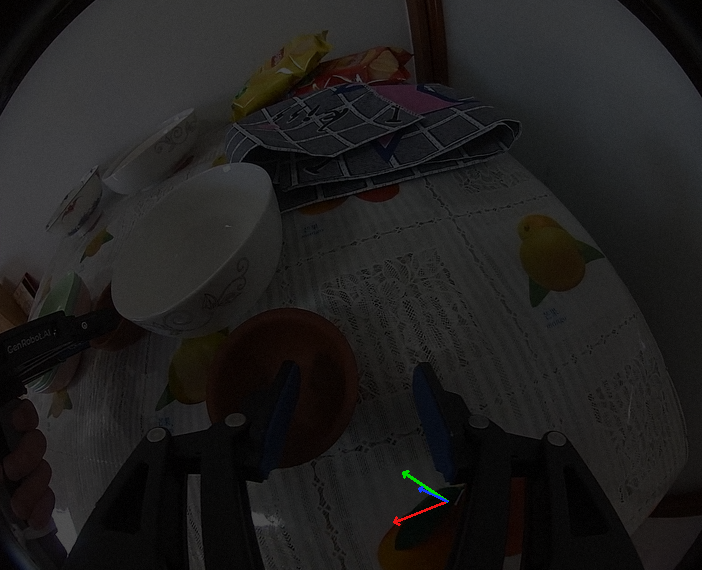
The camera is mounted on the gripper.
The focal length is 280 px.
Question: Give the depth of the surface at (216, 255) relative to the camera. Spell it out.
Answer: seventeen centimetres

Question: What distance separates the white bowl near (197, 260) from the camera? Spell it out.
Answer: eighteen centimetres

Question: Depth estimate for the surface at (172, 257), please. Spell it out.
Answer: seventeen centimetres

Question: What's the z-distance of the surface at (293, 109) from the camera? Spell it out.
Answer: twenty-six centimetres

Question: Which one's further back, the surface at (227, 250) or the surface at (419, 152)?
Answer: the surface at (419, 152)

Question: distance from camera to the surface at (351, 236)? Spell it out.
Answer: nineteen centimetres

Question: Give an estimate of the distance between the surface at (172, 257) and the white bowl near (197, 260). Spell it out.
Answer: two centimetres

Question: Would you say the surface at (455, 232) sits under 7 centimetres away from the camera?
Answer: no

